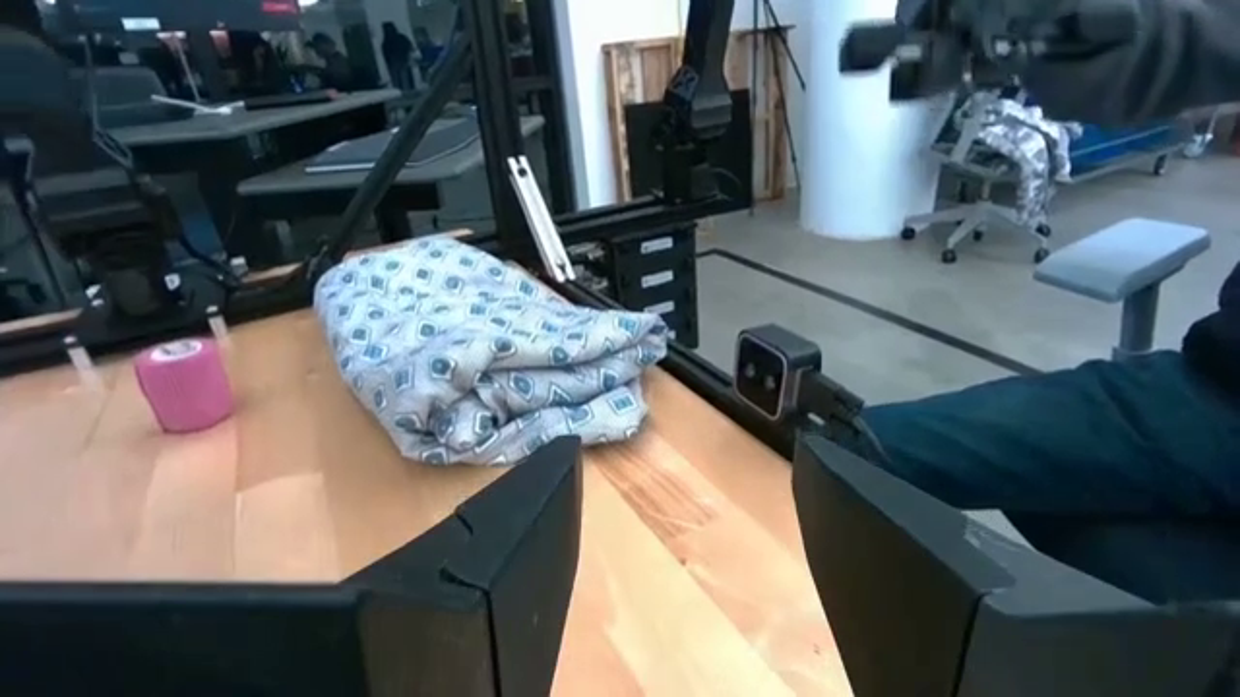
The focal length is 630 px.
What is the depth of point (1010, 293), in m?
2.45
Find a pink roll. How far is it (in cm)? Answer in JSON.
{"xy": [183, 378], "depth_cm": 41.4}
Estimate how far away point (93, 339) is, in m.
0.55
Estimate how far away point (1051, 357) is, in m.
1.97
